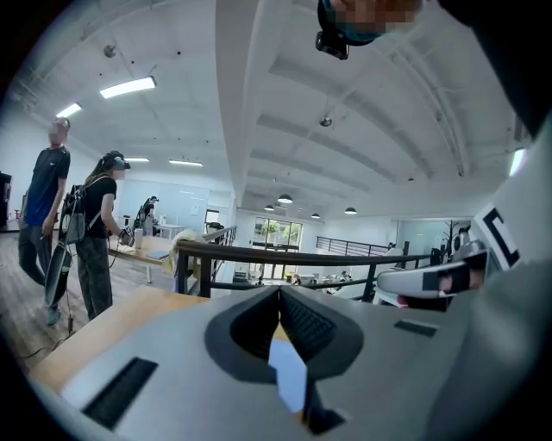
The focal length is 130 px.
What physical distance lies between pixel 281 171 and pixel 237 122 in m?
3.56

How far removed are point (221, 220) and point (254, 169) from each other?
2.34 metres

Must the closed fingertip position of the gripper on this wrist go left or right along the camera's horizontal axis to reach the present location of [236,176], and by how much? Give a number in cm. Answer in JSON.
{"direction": "left", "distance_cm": 90.2}

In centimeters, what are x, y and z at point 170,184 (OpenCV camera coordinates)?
(-389.6, -136.9, 393.7)

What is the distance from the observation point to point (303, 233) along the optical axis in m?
6.50

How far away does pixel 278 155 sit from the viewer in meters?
3.83

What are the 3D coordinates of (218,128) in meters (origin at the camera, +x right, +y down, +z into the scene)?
(-1.495, -2.443, 2.816)

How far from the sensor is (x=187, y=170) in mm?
4177

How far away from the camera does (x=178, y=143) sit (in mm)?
3217

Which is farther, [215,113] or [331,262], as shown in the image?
[215,113]

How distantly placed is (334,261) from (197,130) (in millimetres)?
4213

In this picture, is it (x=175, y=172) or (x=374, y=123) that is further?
(x=175, y=172)

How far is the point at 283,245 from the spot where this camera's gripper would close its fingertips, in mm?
6211

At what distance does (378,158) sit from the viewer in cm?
299.0

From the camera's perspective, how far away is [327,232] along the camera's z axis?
6552mm

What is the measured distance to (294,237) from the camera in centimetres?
640.6

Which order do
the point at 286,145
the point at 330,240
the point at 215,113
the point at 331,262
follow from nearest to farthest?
the point at 331,262
the point at 215,113
the point at 286,145
the point at 330,240

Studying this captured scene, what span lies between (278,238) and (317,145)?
4.35 m

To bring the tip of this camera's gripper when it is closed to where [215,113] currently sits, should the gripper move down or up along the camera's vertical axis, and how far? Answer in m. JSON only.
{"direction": "up", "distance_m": 2.529}

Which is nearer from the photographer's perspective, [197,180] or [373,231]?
[197,180]

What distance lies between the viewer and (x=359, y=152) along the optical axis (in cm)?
301.7

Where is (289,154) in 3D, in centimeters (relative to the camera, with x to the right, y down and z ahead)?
(42.0, -207.2, 372.7)

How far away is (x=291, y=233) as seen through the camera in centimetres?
641.6

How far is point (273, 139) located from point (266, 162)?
40.23 inches

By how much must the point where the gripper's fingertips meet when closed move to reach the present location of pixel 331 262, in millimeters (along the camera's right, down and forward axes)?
(388, 236, 747)

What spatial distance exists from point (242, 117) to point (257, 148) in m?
2.74

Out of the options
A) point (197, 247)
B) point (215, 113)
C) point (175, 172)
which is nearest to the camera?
point (197, 247)
